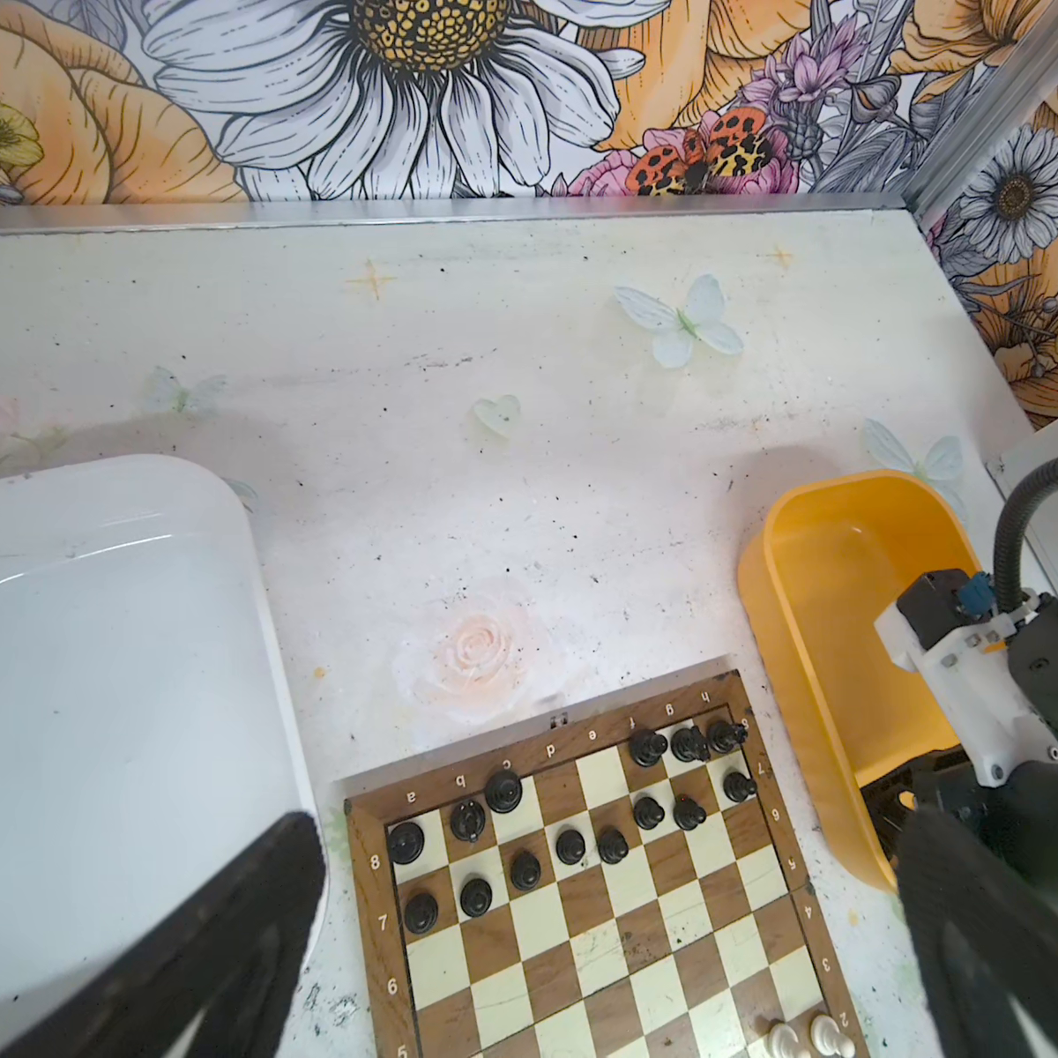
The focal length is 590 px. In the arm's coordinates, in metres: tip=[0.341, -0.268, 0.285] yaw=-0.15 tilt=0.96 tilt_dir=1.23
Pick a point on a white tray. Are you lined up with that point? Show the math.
White tray: at (18, 686)
Spot straight below the gripper: (481, 837)
Gap right in the picture ≈ -0.229 m
Gap up in the picture ≈ 0.063 m
Picture right, in the arm's axes = (cos(yaw), sin(yaw)) = (cos(-0.15), sin(-0.15)) = (0.989, -0.149)
Picture up, in the arm's axes = (-sin(yaw), cos(yaw)) = (0.149, 0.989)
Move = gap right * picture right + gap up * picture up = -0.229 * (0.989, -0.149) + 0.063 * (0.149, 0.989) = (-0.217, 0.096) m
Target = tip + move = (0.341, -0.268) + (-0.217, 0.096) = (0.124, -0.172) m
Distance to move = sqrt((-0.217)^2 + 0.096^2) = 0.237 m
Lined up (within 0.02 m)? 0.237 >= 0.02, so no
